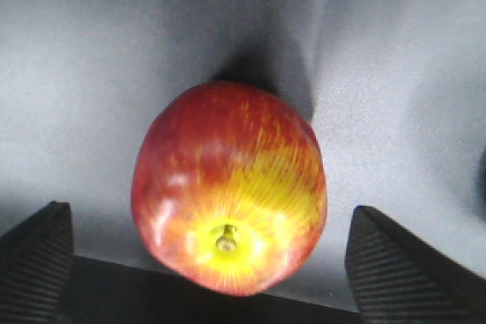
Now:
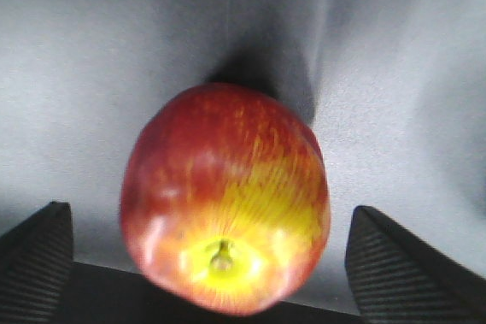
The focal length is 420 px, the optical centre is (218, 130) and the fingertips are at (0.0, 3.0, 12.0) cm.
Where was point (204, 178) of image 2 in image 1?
[212, 163]
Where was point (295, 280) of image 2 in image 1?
[294, 262]
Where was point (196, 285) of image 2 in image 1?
[202, 266]
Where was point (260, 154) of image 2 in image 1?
[263, 143]
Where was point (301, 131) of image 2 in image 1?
[302, 125]
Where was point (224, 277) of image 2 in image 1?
[228, 258]
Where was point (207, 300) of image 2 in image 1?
[211, 281]
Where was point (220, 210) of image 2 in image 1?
[227, 193]
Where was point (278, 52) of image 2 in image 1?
[279, 54]
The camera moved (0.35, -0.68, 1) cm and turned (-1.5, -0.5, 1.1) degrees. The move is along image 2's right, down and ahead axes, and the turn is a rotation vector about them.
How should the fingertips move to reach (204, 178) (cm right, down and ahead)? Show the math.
Match in image 1: (212, 163)
Lens distortion: small
Without the rotation = (212, 163) rotated by (1.5, 0.5, -1.1) degrees = (216, 152)
Parallax in y = 152 - 178 = -26 px
Pixels from centre = 152 - 130 = 22 px
Depth = (focal length × move down - pixels from centre × move ahead) / parallax = (420 × (-0.68) - 22 × 1) / (-26) = (-285.6 - 22) / (-26) = -307.6 / (-26) = 11.8 cm
Right of the camera = (x - centre x) × depth / focal length = (204 - 218) × 11.8 / 420 = -0.4 cm
Down from the camera = (y - centre y) × depth / focal length = (178 - 130) × 11.8 / 420 = 1.3 cm
Offset = (right, down, depth) - fingertips = (-0.4, 1.3, 11.8) - (0.0, 3.0, 12.0) = (-0.4, -1.7, -0.2) cm
Would closing now pinch that exact spot? maybe
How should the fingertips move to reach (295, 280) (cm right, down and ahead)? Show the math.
Match in image 1: (294, 262)
Lens distortion: small
Without the rotation = (294, 262) rotated by (1.5, 0.5, -1.1) degrees = (300, 249)
Parallax in y = 249 - 280 = -31 px
Pixels from centre = 249 - 130 = 119 px
Depth = (focal length × move down - pixels from centre × move ahead) / parallax = (420 × (-0.68) - 119 × 1) / (-31) = (-285.6 - 119) / (-31) = -404.6 / (-31) = 13.1 cm
Right of the camera = (x - centre x) × depth / focal length = (295 - 218) × 13.1 / 420 = 2.4 cm
Down from the camera = (y - centre y) × depth / focal length = (280 - 130) × 13.1 / 420 = 4.7 cm
Offset = (right, down, depth) - fingertips = (2.4, 4.7, 13.1) - (0.0, 3.0, 12.0) = (2.4, 1.7, 1.1) cm
Would closing now pinch that exact spot? no
